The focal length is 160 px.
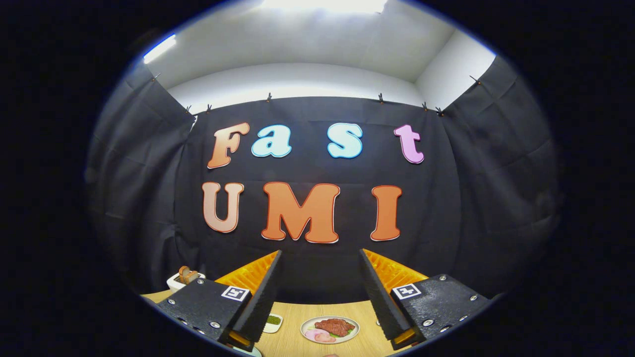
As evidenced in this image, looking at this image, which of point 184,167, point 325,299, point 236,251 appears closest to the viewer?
point 325,299

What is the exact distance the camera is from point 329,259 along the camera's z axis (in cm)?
67.7

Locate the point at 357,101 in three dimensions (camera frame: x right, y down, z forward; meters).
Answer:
(0.240, -0.621, 0.908)

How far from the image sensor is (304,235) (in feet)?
2.332

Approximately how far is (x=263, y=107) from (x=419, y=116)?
104.3 centimetres

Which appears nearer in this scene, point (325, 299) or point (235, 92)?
point (325, 299)

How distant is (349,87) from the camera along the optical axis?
4.637ft

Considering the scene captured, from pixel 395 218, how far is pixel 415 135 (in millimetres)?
569

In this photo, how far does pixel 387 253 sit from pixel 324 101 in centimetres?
106.2

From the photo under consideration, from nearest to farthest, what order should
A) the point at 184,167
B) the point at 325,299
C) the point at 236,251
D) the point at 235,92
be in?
the point at 325,299, the point at 236,251, the point at 184,167, the point at 235,92

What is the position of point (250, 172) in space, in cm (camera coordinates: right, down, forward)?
(-36.8, -7.2, 79.8)

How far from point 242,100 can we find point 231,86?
1.383 ft

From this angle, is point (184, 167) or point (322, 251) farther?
point (184, 167)

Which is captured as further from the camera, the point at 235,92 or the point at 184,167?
the point at 235,92

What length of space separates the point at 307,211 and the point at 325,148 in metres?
0.373

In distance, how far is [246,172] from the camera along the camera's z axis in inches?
31.52

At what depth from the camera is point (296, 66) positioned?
144.8cm

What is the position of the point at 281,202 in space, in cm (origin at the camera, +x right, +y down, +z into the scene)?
(-18.5, 9.6, 74.7)

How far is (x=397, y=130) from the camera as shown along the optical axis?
80.8 centimetres

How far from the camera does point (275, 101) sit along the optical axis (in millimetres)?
936

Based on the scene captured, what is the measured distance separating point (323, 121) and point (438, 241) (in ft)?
3.270

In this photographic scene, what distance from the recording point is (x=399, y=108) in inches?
34.32

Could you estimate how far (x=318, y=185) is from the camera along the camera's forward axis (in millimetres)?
760
